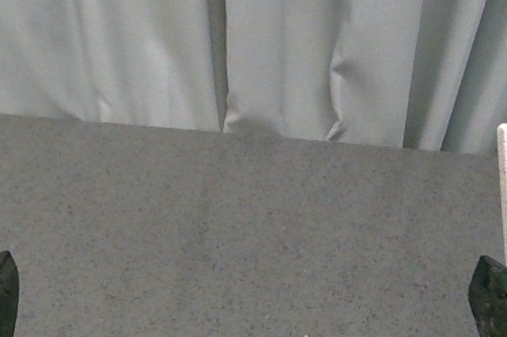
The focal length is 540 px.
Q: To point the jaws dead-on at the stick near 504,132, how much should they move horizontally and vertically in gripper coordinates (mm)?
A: right 158, down 58
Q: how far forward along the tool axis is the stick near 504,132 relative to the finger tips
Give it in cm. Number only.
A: 18.2
